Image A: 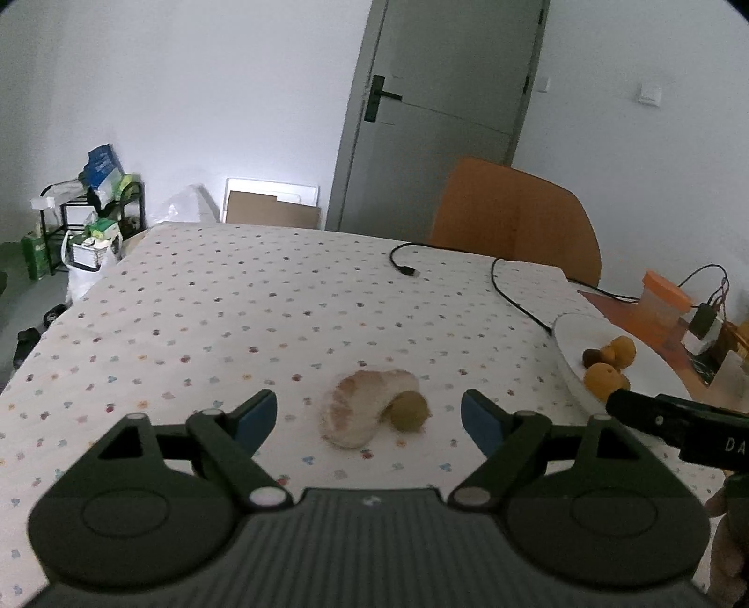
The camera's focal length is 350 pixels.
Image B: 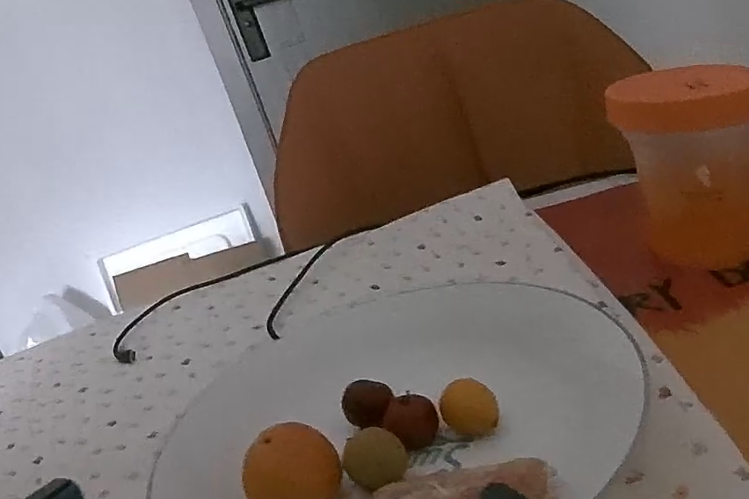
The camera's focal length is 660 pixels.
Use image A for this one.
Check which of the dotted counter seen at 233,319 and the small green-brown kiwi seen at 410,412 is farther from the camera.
dotted counter
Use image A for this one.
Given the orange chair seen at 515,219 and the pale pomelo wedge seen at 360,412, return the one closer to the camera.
pale pomelo wedge
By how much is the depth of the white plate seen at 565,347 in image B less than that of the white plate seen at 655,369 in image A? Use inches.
2.2
